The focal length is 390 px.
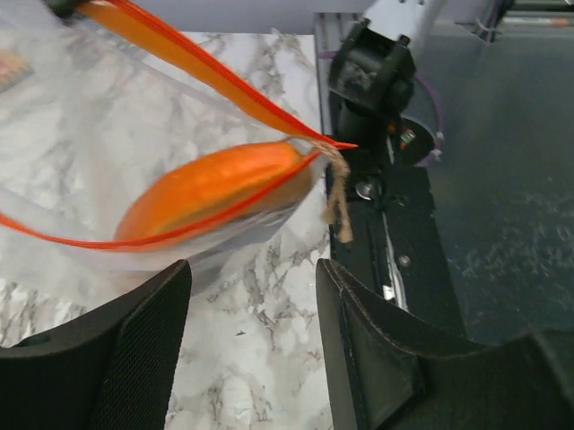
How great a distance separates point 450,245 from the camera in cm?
44.0

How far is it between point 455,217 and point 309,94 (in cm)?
27.0

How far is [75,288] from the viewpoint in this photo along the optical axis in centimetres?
38.3

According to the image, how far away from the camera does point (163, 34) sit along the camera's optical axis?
0.15 m

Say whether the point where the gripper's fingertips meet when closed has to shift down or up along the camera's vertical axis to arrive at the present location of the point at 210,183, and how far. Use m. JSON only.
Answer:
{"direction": "up", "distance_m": 0.033}

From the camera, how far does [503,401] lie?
0.04 metres

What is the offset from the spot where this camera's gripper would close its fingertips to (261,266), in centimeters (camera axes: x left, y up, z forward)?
(1.4, -3.5, 26.5)

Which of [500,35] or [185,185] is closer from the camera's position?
[185,185]

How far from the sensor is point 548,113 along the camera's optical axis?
0.58 meters

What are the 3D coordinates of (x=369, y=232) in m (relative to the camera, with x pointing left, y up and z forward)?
(-0.092, -0.020, 0.443)

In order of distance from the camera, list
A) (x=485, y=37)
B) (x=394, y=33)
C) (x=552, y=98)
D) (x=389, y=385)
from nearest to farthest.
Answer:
(x=389, y=385) < (x=394, y=33) < (x=552, y=98) < (x=485, y=37)

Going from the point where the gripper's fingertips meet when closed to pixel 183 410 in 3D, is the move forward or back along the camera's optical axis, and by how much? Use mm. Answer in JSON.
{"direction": "forward", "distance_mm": 182}

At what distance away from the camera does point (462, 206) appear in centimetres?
47.2

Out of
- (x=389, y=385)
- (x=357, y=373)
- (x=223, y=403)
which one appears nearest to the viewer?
(x=389, y=385)

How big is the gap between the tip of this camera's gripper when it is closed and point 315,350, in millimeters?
247

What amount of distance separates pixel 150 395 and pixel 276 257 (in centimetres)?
32.6

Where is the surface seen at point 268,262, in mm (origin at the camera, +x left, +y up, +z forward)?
(20, -51, 417)

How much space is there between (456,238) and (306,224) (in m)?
0.17

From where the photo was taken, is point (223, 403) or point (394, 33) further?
point (394, 33)

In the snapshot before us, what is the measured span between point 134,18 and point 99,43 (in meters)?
0.59

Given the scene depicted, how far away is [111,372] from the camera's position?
7.2 centimetres

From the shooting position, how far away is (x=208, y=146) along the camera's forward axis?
508 mm

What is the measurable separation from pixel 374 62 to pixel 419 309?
25.3 cm

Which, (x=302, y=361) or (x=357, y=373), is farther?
(x=302, y=361)

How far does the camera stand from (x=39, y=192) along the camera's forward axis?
453mm

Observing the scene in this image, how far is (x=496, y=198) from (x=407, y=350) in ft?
1.58

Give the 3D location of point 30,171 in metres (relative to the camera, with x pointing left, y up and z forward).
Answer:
(0.321, 0.054, 0.469)
